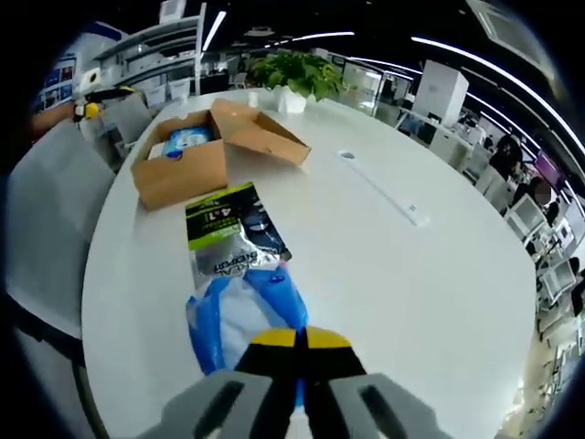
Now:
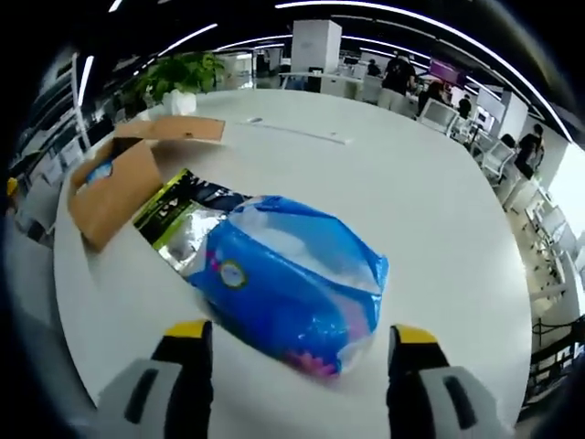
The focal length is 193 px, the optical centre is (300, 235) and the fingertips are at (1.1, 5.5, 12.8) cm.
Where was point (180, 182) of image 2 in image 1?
[241, 194]
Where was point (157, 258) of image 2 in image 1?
[187, 254]
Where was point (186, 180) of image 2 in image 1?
[247, 195]
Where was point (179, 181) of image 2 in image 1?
[240, 192]
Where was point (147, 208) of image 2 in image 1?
[203, 201]
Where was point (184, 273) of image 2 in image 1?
[198, 283]
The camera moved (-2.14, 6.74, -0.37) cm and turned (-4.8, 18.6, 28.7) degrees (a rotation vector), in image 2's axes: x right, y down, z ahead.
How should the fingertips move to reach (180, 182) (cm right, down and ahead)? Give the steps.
Same point in image 1: (241, 194)
Lens distortion: too large to triangulate
Estimated depth ≈ 23.9 cm
Right of the camera ≈ -17.9 cm
Down from the camera ≈ -7.9 cm
Offset = (right, down, depth) - fingertips = (-17.9, -7.9, 23.9) - (1.1, 5.5, 12.8) = (-19.0, -13.4, 11.1) cm
Would closing now pinch that exact spot? no
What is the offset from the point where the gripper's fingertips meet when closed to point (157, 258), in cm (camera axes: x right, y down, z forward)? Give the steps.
Same point in image 1: (187, 254)
Lens distortion: too large to triangulate
Estimated depth ≈ 16.7 cm
Right of the camera ≈ -15.6 cm
Down from the camera ≈ 2.5 cm
Offset = (right, down, depth) - fingertips = (-15.6, 2.5, 16.7) - (1.1, 5.5, 12.8) = (-16.7, -3.0, 3.9) cm
Would closing now pinch that exact spot? no
